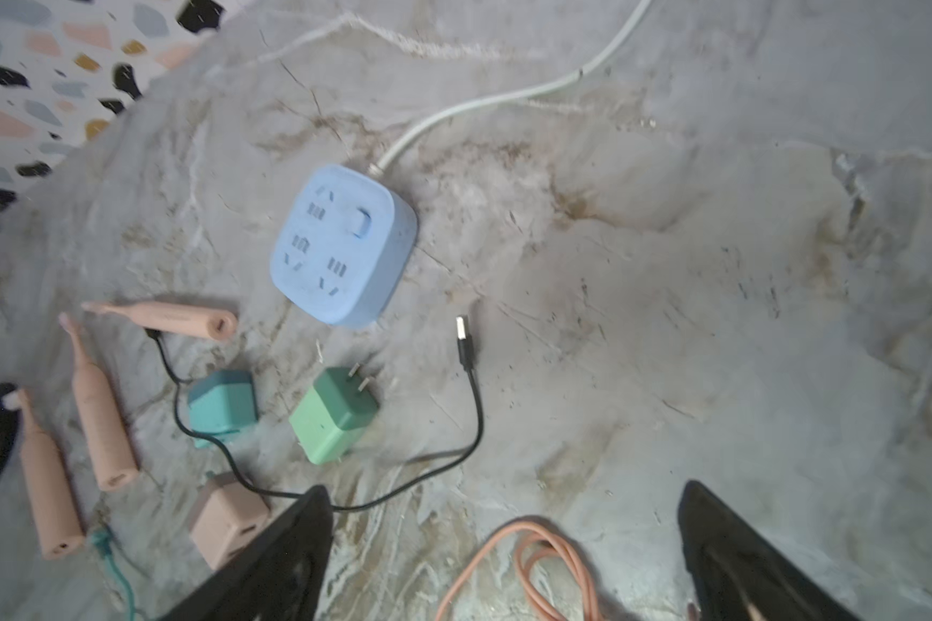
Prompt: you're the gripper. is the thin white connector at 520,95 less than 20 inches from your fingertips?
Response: yes

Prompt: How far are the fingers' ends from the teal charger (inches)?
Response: roughly 10.9 inches

